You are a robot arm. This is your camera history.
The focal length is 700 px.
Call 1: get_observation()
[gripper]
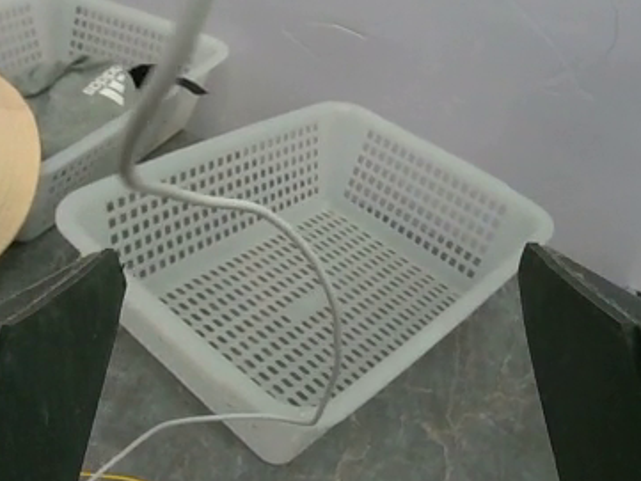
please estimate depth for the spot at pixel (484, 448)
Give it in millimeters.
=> 534 mm.
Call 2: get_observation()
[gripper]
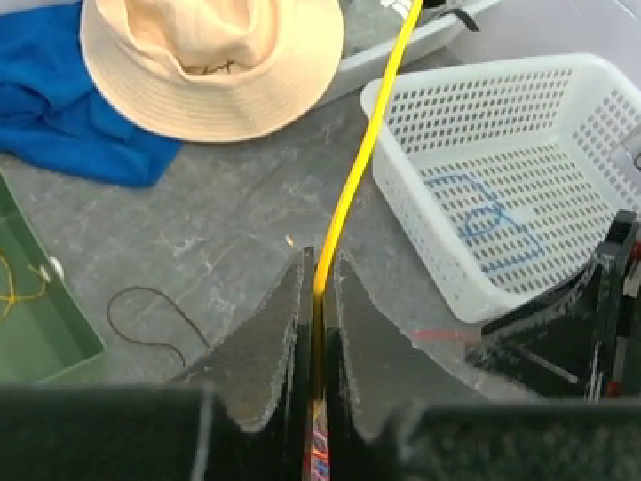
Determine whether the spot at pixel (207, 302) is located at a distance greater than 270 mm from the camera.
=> Yes.
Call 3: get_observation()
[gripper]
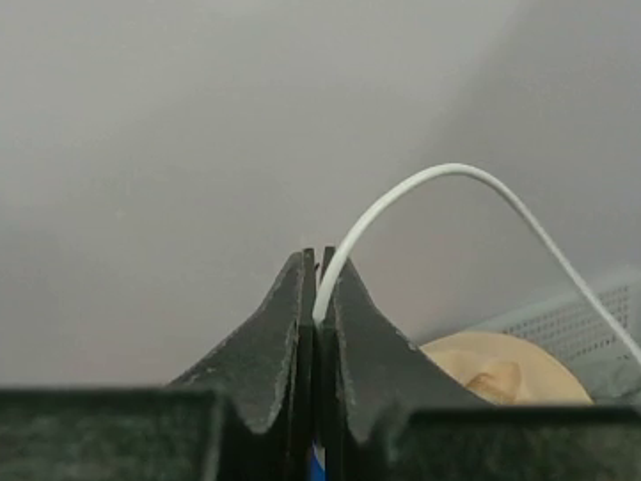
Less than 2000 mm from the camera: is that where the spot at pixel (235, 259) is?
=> Yes.
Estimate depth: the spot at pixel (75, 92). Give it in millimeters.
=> 570 mm.
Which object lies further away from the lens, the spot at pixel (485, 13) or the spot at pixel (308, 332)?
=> The spot at pixel (485, 13).
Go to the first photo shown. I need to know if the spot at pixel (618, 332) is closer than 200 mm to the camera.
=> Yes.
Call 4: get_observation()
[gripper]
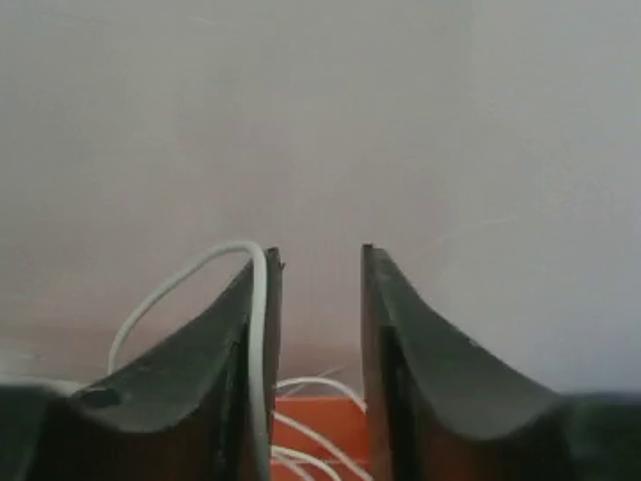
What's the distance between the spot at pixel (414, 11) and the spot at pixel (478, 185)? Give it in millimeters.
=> 70 mm.
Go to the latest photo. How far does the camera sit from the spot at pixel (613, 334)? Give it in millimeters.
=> 296 mm.
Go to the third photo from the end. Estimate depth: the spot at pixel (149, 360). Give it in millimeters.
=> 560 mm.
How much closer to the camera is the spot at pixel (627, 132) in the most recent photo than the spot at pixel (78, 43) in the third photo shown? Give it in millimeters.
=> 347 mm.
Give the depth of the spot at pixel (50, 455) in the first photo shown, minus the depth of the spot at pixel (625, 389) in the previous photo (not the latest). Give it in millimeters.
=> -688 mm.
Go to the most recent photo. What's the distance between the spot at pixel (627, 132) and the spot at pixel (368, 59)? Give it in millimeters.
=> 83 mm.
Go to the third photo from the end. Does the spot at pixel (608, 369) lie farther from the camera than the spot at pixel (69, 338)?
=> No.
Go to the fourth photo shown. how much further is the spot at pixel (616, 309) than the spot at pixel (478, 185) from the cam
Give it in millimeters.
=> 60 mm.
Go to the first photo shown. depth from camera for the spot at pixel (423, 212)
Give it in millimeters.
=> 681 mm.
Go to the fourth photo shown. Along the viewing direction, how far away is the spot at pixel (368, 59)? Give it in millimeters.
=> 181 mm.
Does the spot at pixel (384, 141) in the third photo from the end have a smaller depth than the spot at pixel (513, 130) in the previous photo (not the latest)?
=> Yes.
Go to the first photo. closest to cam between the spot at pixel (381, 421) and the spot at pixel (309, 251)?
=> The spot at pixel (381, 421).
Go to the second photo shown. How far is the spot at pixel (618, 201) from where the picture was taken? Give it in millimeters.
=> 789 mm.
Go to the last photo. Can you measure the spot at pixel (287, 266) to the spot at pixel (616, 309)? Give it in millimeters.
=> 135 mm.
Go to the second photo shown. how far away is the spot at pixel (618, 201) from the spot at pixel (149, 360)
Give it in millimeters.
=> 546 mm.
